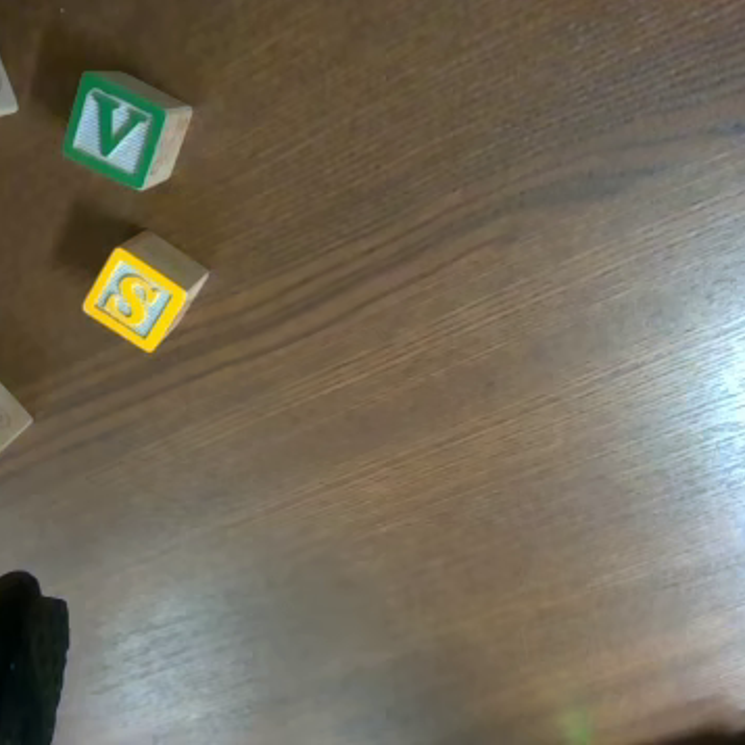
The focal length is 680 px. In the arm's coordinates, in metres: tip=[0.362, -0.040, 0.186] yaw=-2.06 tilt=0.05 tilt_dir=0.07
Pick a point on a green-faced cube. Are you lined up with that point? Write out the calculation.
Green-faced cube: at (128, 119)
Spot straight below the gripper: (395, 273)
Error right in the picture: about -0.091 m
Error up in the picture: about 0.059 m
Picture right, in the arm's axes = (cos(yaw), sin(yaw)) = (cos(-2.06), sin(-2.06)) = (-0.470, -0.883)
Picture up, in the arm's axes = (-sin(yaw), cos(yaw)) = (0.883, -0.470)
Move = error right * picture right + error up * picture up = -0.091 * (-0.470, -0.883) + 0.059 * (0.883, -0.470) = (0.095, 0.053) m
Target = tip + move = (0.362, -0.040) + (0.095, 0.053) = (0.457, 0.013) m
Distance to move = sqrt(0.095^2 + 0.053^2) = 0.109 m
Lined up (within 0.02 m)? 0.109 >= 0.02, so no
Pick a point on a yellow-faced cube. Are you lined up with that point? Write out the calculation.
Yellow-faced cube: at (151, 278)
Spot straight below the gripper: (395, 273)
Error right in the picture: about -0.090 m
Error up in the picture: about 0.004 m
Picture right, in the arm's axes = (cos(yaw), sin(yaw)) = (cos(-2.06), sin(-2.06)) = (-0.470, -0.883)
Picture up, in the arm's axes = (-sin(yaw), cos(yaw)) = (0.883, -0.470)
Move = error right * picture right + error up * picture up = -0.090 * (-0.470, -0.883) + 0.004 * (0.883, -0.470) = (0.046, 0.078) m
Target = tip + move = (0.362, -0.040) + (0.046, 0.078) = (0.408, 0.038) m
Distance to move = sqrt(0.046^2 + 0.078^2) = 0.091 m
Lined up (within 0.02 m)? 0.091 >= 0.02, so no
